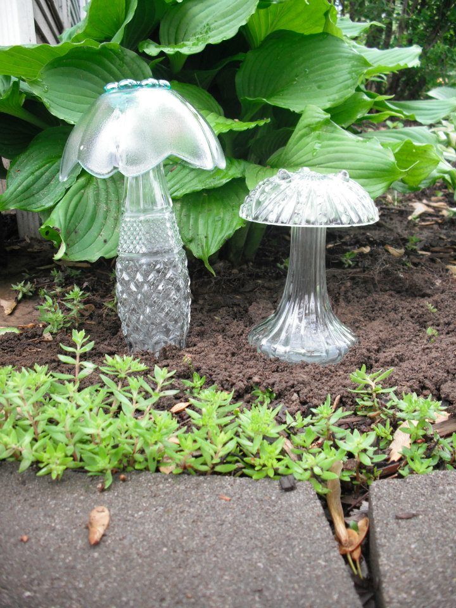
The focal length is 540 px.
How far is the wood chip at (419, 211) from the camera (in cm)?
114.3
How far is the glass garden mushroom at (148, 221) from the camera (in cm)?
50.7
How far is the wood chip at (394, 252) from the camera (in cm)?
91.1
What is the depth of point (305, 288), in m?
0.583
